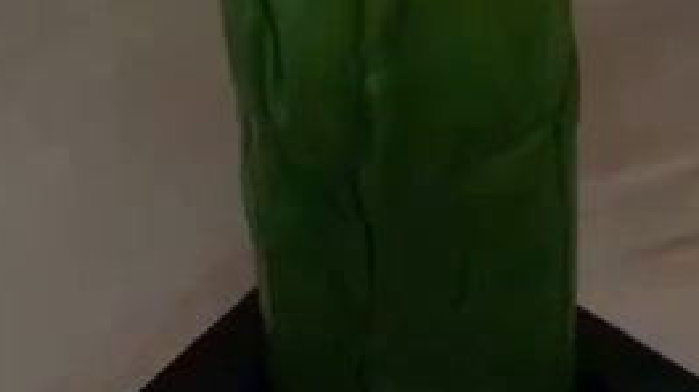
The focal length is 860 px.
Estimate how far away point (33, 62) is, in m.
0.134
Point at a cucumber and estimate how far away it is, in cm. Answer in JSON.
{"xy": [398, 152], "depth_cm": 7.0}
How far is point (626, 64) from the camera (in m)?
0.146
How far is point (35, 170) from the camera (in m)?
0.141
